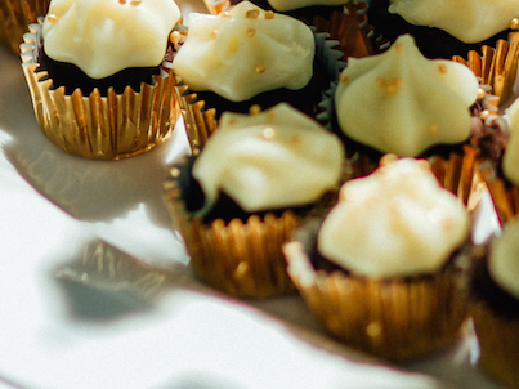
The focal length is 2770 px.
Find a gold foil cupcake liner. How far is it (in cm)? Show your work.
Position in the image: (384, 304)
Opposite edges: (294, 286), (465, 320)
Size in pixels = √((465 − 294)² + (320 − 286)²) = 174 px
Real size ≈ 3.5 cm
Distance = focal length × real size / size in pixels = 2770 × 3.5 / 174 = 55.7 cm
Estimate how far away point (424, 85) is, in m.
0.594
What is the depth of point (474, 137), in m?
0.601
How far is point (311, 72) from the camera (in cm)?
61.4
